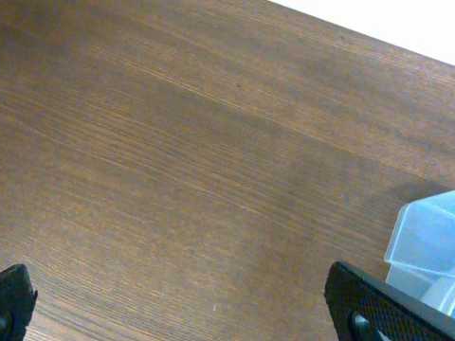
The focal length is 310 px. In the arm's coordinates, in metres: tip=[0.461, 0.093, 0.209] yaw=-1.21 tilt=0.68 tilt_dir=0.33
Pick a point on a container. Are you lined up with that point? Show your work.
Container: at (435, 252)
Spot straight below the gripper: (176, 254)
Error right in the picture ≈ 0.259 m
Error up in the picture ≈ 0.004 m
Picture right, in the arm's axes = (cos(yaw), sin(yaw)) = (cos(-1.21), sin(-1.21)) = (0.353, -0.936)
Picture up, in the arm's axes = (-sin(yaw), cos(yaw)) = (0.936, 0.353)
Move = error right * picture right + error up * picture up = 0.259 * (0.353, -0.936) + 0.004 * (0.936, 0.353) = (0.095, -0.241) m
Target = tip + move = (0.461, 0.093) + (0.095, -0.241) = (0.556, -0.148) m
Distance to move = sqrt(0.095^2 + (-0.241)^2) = 0.259 m
Lined up (within 0.02 m)? 0.259 >= 0.02, so no
